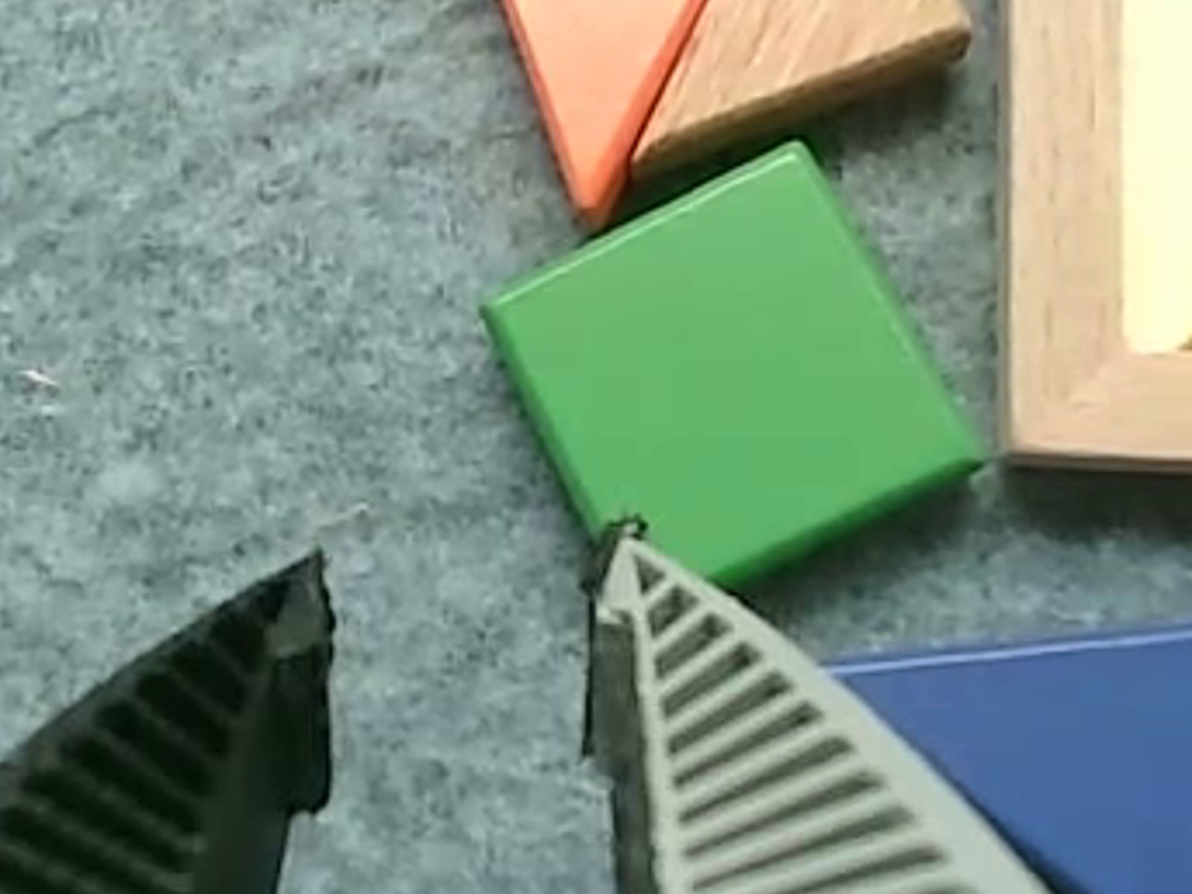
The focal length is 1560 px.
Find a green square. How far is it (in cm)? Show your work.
Position in the image: (729, 382)
Edges: (559, 468), (897, 299)
Size in pixels = √((897 − 559)² + (468 − 299)²) = 378 px
Physical size ≈ 3.5 cm
Depth = focal length × physical size / size in pixels = 1560 × 3.5 / 378 = 14.4 cm
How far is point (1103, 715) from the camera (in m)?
0.133
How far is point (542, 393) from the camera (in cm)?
15.0
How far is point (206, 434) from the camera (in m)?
0.166
